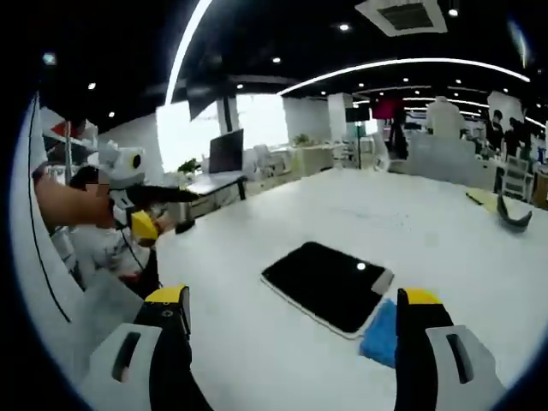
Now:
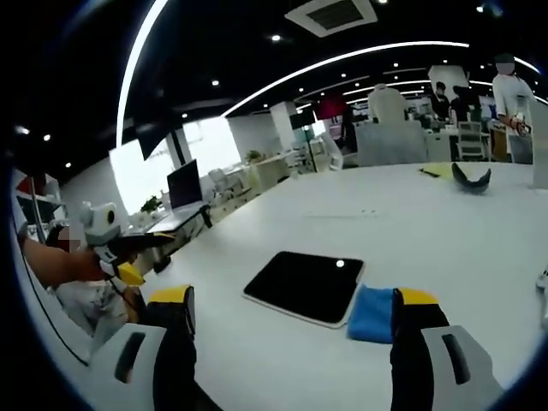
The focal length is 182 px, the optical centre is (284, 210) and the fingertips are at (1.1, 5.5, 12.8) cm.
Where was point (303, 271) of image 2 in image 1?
[328, 267]
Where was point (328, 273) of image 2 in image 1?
[351, 276]
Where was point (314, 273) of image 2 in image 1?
[337, 272]
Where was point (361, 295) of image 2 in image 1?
[385, 311]
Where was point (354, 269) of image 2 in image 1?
[373, 274]
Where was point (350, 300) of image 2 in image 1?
[371, 313]
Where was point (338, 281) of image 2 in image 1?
[360, 287]
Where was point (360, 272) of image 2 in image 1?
[384, 281]
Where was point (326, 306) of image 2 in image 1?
[343, 311]
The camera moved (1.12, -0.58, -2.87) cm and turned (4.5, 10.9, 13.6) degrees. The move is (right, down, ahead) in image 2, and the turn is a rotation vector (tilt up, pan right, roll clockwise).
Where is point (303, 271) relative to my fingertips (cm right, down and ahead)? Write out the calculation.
Match in image 1: (328, 267)
Lens distortion: small
Corrected for the turn = (328, 267) rotated by (-4.5, -10.9, -13.6) degrees = (307, 273)
Shift in x = 307 - 303 = 4 px, too small to triangulate
Estimated depth ≈ 37.9 cm
Right of the camera ≈ 4.1 cm
Down from the camera ≈ 13.2 cm
From the fingertips = (right, down, depth) - fingertips = (4.1, 13.2, 37.9) - (1.1, 5.5, 12.8) = (3.0, 7.7, 25.1) cm
Between the fingers? no
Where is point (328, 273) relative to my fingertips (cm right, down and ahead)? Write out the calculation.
Match in image 1: (351, 276)
Lens distortion: small
Corrected for the turn = (351, 276) rotated by (-4.5, -10.9, -13.6) degrees = (330, 275)
Shift in x = 330 - 328 = 2 px, too small to triangulate
Estimated depth ≈ 34.8 cm
Right of the camera ≈ 8.9 cm
Down from the camera ≈ 12.9 cm
From the fingertips = (right, down, depth) - fingertips = (8.9, 12.9, 34.8) - (1.1, 5.5, 12.8) = (7.8, 7.4, 22.0) cm
Between the fingers? no
